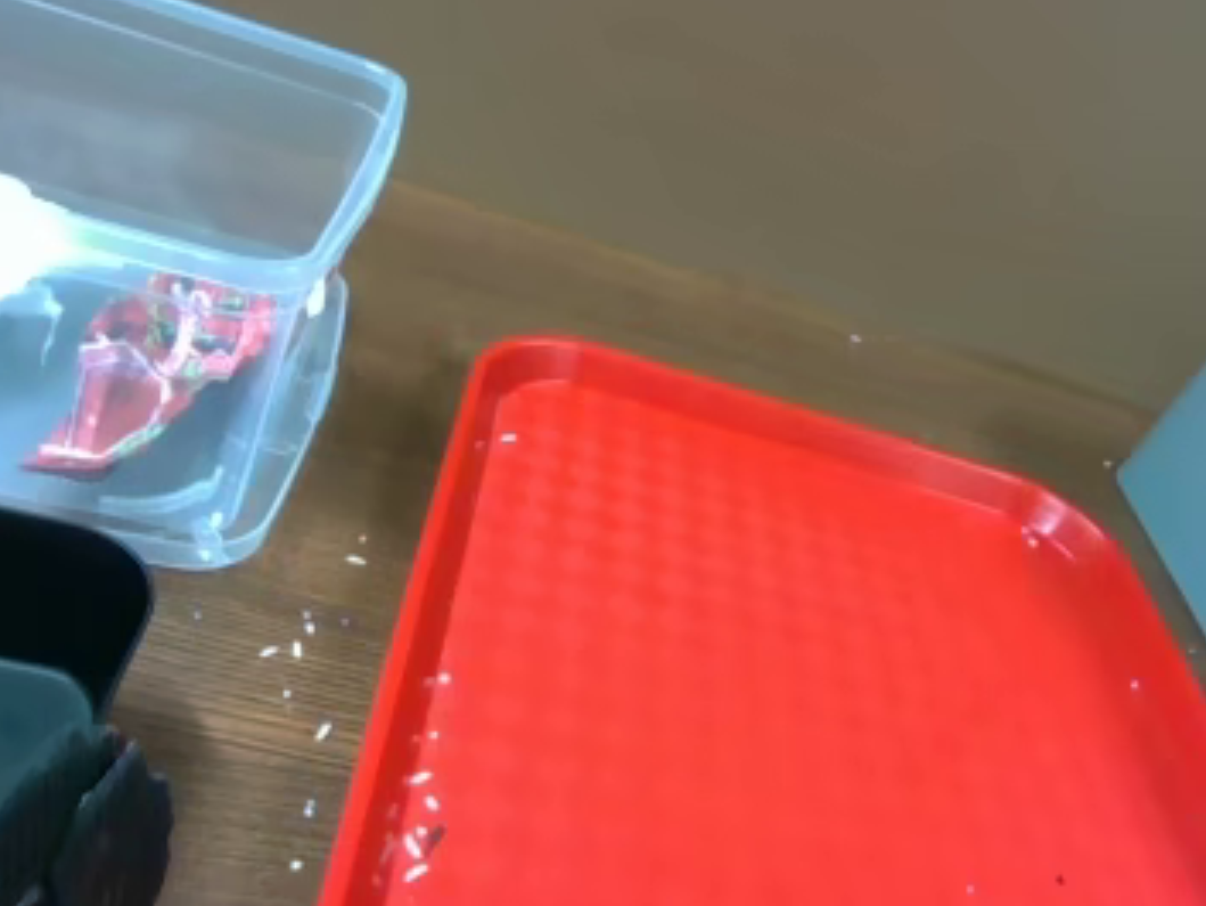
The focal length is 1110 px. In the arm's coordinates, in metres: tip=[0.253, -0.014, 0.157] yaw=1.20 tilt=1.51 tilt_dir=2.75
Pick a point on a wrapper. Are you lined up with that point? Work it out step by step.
Wrapper: at (148, 364)
Going straight down, the gripper lands: below the image
Error right in the image ≈ -0.122 m
Error up in the image ≈ 0.219 m
Image right, in the arm's axes = (cos(yaw), sin(yaw)) = (cos(1.20), sin(1.20)) = (0.362, 0.932)
Image up, in the arm's axes = (-sin(yaw), cos(yaw)) = (-0.932, 0.362)
Move = error right × image right + error up × image up = -0.122 × (0.362, 0.932) + 0.219 × (-0.932, 0.362) = (-0.248, -0.034) m
Target = tip + move = (0.253, -0.014) + (-0.248, -0.034) = (0.005, -0.048) m
Distance to move = √((-0.248)² + (-0.034)²) = 0.250 m
Lined up (within 0.02 m)? 0.250 ≥ 0.02, so no
